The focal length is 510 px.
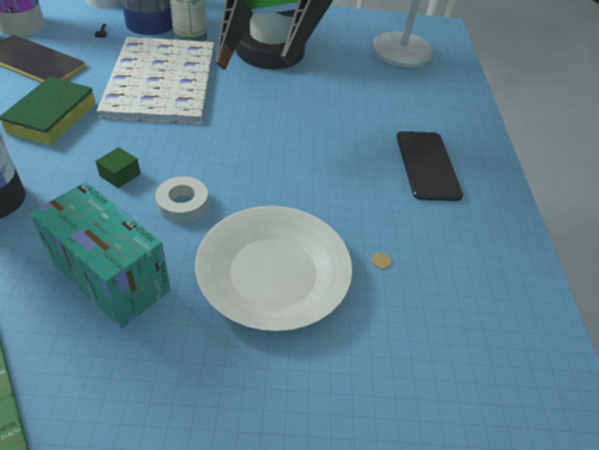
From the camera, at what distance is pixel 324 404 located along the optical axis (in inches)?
18.69

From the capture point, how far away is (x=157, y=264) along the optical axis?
1.639 feet

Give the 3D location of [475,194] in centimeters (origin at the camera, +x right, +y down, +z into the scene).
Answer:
(24.1, -4.2, 69.1)

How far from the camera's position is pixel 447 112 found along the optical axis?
820mm

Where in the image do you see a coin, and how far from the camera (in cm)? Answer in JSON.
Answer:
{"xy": [381, 261], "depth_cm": 59.5}

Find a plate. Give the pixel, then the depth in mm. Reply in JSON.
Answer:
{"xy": [273, 268], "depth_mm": 572}

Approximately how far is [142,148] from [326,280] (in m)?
0.33

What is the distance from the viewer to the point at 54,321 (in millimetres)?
509

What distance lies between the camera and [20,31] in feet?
2.81

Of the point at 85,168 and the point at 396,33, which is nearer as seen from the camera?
the point at 85,168

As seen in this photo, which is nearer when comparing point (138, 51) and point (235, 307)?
point (235, 307)

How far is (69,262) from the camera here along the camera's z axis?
0.50 m

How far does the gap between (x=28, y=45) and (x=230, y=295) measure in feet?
1.98

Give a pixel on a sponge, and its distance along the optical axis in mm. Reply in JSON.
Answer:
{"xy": [48, 111], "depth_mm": 690}

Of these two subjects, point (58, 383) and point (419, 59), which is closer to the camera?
point (58, 383)

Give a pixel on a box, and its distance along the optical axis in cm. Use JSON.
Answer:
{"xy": [103, 252], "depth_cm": 47.1}

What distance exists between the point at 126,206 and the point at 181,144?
13.3 cm

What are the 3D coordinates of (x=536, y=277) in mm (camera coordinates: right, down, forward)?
(282, 63, 601)

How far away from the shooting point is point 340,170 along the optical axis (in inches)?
27.61

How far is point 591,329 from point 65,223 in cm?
136.1

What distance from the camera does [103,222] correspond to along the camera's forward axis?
49.5cm
